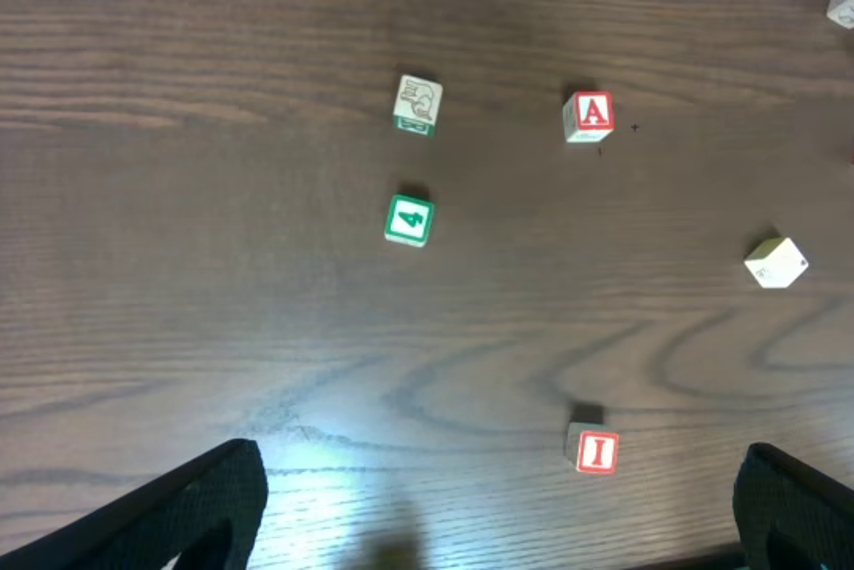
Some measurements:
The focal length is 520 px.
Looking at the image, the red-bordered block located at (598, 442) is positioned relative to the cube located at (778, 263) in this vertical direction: down.
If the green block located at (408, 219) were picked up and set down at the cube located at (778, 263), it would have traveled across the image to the right.
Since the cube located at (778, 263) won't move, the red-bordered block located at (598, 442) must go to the right in the image to meet it.
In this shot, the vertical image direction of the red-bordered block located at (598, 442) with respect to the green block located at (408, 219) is down.
